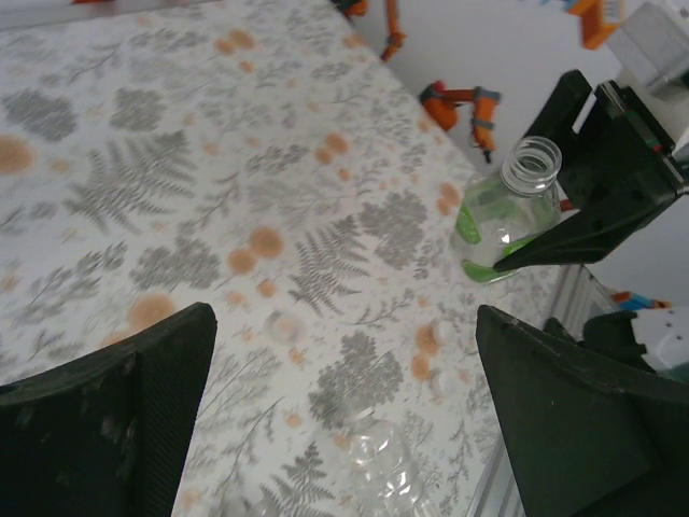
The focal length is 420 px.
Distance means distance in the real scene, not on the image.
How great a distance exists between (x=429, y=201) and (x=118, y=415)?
622 millimetres

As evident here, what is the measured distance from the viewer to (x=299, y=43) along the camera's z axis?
2.209ft

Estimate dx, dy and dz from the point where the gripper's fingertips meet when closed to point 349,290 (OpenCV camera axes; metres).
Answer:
(0.010, 0.018, 0.361)

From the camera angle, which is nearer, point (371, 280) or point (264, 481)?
point (264, 481)

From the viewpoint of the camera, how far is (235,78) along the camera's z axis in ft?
1.848

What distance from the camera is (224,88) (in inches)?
21.50

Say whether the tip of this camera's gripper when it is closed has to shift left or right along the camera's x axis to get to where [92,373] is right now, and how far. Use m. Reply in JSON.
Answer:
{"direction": "left", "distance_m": 0.052}

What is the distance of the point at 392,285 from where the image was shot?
1.802ft

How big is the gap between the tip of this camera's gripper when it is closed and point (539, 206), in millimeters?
196

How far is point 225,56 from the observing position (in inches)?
22.57

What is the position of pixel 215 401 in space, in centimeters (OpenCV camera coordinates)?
(-11.2, 12.7, 37.6)

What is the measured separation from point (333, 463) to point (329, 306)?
164 mm

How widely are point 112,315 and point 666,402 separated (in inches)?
15.33

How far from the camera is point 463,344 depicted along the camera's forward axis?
570mm

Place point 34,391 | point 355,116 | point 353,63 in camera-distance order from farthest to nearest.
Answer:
point 353,63
point 355,116
point 34,391

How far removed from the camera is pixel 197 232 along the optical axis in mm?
439

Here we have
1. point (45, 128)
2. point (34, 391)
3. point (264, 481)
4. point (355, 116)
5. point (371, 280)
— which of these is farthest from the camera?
point (355, 116)

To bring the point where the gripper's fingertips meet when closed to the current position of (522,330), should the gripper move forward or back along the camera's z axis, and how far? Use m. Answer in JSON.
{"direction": "back", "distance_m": 0.039}

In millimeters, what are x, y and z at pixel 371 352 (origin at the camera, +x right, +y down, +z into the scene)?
(36, 108, 487)

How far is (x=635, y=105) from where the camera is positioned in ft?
0.831

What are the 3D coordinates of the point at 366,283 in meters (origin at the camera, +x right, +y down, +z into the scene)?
(0.033, 0.030, 0.528)

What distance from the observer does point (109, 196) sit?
406mm

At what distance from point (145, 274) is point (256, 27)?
442 millimetres

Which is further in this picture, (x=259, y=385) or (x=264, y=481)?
(x=259, y=385)

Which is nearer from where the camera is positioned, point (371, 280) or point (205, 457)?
point (205, 457)

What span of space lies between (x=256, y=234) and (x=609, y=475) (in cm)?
43.2
